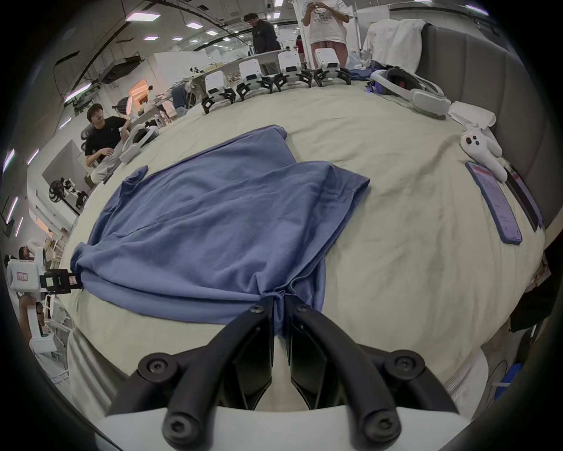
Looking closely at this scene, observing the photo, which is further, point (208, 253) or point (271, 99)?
point (271, 99)

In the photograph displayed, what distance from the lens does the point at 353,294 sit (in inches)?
4.37

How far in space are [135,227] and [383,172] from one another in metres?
0.366

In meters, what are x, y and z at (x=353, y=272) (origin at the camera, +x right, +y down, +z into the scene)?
(0.057, 0.037, 0.120)

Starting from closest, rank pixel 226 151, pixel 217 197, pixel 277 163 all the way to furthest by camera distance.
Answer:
pixel 217 197
pixel 277 163
pixel 226 151

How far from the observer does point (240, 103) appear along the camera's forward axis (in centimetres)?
53.4

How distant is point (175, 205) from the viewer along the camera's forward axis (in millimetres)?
204

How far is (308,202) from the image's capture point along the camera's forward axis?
0.146 metres

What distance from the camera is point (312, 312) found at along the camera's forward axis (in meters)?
0.081

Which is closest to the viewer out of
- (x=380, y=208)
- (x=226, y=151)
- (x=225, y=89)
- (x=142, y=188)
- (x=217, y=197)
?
(x=380, y=208)

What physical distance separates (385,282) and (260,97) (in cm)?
73.4

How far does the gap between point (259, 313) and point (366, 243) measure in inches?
4.09

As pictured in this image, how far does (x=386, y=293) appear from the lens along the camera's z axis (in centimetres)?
10.4

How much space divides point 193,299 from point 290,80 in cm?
80.6

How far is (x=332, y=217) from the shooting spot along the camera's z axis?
147 mm

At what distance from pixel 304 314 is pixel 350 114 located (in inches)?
14.66

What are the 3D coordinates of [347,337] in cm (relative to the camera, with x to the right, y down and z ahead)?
(2.9, 5.0, 6.1)

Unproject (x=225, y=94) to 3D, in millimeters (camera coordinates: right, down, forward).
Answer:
(-251, -580, 563)

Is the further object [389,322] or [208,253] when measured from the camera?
[208,253]

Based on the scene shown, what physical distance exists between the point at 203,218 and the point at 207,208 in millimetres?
18

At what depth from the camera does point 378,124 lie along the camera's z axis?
0.243 metres

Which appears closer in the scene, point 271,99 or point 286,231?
point 286,231

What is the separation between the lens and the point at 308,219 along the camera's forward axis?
0.460 feet
